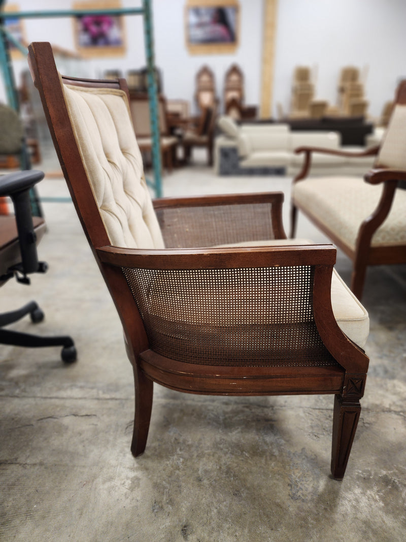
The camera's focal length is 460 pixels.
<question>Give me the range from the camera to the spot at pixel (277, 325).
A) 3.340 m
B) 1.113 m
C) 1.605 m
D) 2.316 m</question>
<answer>B)</answer>
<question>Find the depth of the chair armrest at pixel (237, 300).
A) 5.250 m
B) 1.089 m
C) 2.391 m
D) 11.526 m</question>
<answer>B)</answer>
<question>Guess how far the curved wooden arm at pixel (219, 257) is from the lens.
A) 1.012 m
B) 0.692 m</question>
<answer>A)</answer>
